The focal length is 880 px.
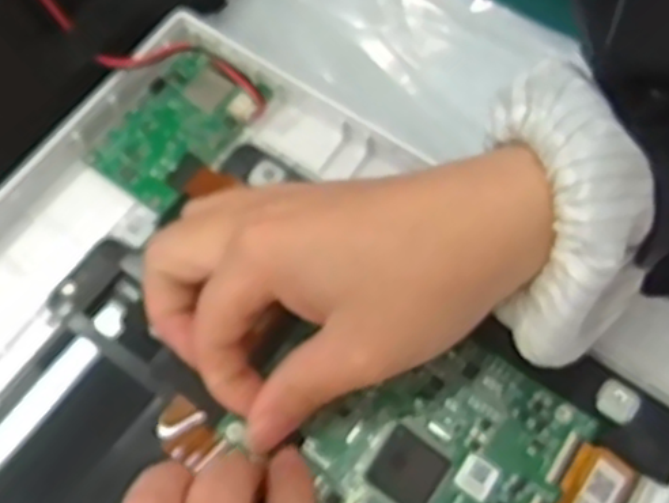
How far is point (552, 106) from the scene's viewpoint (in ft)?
0.775

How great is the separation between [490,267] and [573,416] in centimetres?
7.4

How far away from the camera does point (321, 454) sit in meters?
0.274

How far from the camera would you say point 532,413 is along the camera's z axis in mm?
277

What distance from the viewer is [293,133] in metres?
0.327

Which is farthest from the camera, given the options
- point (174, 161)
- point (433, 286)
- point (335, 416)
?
point (174, 161)

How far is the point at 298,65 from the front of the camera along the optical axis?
1.133 feet

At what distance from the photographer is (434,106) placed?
33.5cm

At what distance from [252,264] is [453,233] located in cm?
5.6

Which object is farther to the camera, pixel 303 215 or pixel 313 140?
pixel 313 140

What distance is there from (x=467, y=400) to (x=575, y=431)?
34mm

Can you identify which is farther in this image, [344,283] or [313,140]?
[313,140]

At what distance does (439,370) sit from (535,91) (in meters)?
0.094

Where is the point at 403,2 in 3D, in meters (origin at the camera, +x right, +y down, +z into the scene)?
(0.029, -0.103, 0.353)

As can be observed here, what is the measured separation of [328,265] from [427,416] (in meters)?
0.069

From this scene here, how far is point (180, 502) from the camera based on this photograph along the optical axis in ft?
0.751

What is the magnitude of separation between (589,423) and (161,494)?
130 millimetres

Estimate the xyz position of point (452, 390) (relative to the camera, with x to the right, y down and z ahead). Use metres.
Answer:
(0.037, 0.043, 0.281)

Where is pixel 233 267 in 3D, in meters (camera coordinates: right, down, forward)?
(-0.028, 0.004, 0.245)

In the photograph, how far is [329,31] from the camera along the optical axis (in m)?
0.352

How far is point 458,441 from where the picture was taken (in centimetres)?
27.5

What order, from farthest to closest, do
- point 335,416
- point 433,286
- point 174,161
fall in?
point 174,161 → point 335,416 → point 433,286

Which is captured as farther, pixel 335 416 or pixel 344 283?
pixel 335 416
